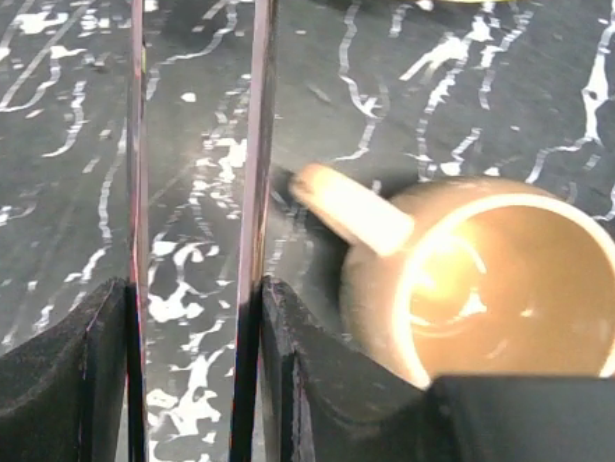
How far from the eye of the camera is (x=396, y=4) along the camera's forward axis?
30.5 cm

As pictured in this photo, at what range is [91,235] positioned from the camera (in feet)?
0.927

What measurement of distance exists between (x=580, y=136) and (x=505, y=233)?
0.288 ft

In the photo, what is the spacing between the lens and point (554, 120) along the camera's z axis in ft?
1.054

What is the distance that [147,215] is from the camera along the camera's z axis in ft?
0.938

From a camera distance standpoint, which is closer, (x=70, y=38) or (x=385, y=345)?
(x=385, y=345)

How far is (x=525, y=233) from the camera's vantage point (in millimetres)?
259

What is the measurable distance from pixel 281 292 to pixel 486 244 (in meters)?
0.184

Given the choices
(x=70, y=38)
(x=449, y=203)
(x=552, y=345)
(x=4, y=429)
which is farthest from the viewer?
(x=70, y=38)

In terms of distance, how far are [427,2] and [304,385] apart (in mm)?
269

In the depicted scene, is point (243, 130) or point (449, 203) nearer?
point (449, 203)

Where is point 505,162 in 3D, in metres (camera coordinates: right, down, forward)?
(0.098, -0.034, 0.318)

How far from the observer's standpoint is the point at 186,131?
289mm

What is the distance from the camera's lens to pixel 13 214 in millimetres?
275

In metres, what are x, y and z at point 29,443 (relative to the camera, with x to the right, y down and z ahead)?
(-0.031, 0.024, 0.065)

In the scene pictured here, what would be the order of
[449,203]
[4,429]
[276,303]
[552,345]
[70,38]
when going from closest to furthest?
1. [4,429]
2. [276,303]
3. [449,203]
4. [552,345]
5. [70,38]

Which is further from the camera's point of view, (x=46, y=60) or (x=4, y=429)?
(x=46, y=60)

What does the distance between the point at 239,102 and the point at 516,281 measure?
0.499 feet

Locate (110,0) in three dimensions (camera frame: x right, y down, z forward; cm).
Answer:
(-9.5, -11.1, 27.9)

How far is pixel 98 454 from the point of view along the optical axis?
0.103 metres

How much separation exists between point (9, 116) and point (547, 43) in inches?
10.59

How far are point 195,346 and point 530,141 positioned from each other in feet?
0.643

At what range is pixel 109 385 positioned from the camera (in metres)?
0.113
